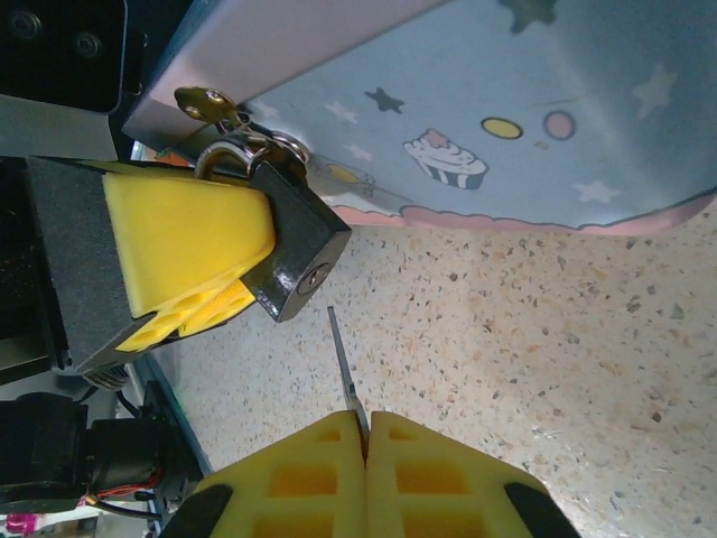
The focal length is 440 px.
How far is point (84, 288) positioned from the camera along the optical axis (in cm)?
11.2

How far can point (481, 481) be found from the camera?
0.211 ft

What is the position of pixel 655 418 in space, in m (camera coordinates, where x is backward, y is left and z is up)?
(-0.105, -0.071, -0.035)

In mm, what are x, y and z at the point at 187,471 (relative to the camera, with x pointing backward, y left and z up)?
(-361, 143, -164)

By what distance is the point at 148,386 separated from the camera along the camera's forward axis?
1.636 ft

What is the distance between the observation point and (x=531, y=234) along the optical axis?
139 millimetres

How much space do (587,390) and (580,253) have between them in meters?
0.04

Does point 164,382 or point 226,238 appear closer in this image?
point 226,238

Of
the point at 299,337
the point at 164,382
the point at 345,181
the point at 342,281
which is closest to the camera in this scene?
the point at 345,181

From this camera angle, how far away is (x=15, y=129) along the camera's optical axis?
13.5cm

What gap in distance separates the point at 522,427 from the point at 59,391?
416 millimetres

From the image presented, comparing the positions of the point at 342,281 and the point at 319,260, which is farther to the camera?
the point at 342,281

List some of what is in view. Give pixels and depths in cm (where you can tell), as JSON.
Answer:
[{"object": "keyhole", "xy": [319, 274], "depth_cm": 11.5}, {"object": "grey cartoon tin", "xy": [482, 124], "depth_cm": 6.8}, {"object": "small dark padlock", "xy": [294, 252], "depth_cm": 10.8}, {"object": "thin silvery key", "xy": [344, 363]}]

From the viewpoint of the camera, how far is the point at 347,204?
0.427 ft

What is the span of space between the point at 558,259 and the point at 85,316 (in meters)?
0.13

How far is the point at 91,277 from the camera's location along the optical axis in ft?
0.36

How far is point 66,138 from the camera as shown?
147mm

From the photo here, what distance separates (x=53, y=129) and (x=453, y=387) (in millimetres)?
161
